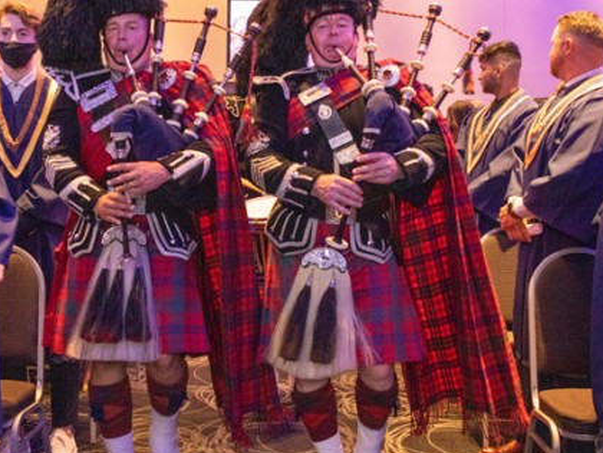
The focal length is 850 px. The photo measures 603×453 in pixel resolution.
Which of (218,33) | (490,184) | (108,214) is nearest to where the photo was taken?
(108,214)

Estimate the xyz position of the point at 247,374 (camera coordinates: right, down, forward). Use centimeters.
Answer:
(-18, 49, 286)

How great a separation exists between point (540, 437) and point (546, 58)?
8.87 metres

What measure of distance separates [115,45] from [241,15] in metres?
8.49

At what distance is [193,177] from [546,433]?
1692 mm

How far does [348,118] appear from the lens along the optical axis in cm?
276

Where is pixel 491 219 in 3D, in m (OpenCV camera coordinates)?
(0.94, -0.04, 4.27)

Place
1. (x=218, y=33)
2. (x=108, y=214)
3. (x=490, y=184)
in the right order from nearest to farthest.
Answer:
(x=108, y=214), (x=490, y=184), (x=218, y=33)

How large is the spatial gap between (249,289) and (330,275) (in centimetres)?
32

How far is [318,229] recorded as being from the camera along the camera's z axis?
277 cm

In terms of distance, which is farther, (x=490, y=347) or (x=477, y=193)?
(x=477, y=193)

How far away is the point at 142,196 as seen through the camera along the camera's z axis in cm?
275

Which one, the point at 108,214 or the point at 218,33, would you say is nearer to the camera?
the point at 108,214

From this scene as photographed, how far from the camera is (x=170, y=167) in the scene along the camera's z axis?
262cm

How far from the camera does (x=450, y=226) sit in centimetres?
286

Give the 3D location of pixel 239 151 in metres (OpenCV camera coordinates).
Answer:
(-0.23, -0.28, 3.14)

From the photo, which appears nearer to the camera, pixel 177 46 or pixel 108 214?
pixel 108 214

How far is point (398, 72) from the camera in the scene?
2.75 metres

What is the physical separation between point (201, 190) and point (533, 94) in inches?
367

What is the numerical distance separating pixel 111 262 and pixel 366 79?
1.02 metres

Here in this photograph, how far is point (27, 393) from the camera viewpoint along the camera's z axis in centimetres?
281

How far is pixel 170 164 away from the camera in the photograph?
2627mm

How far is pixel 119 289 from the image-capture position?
8.90ft
